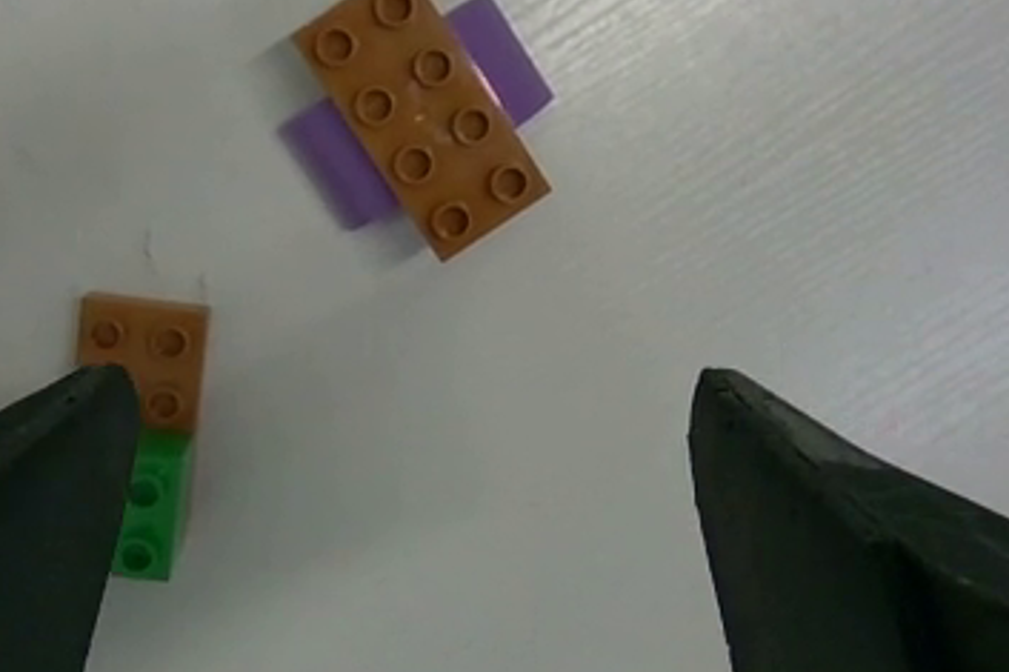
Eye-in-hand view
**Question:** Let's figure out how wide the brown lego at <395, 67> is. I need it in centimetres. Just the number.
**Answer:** 3.1

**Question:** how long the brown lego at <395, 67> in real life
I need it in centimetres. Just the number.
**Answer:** 6.2

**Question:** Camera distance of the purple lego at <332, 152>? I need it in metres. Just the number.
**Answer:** 0.272

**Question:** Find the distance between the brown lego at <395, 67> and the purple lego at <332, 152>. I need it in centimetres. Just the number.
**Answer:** 2.9

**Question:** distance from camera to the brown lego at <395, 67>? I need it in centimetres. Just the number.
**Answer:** 25.6

